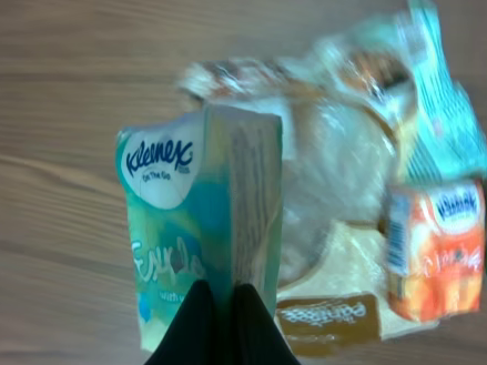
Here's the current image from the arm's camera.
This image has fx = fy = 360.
The width of the packet at (435,215) is 0.05 m.
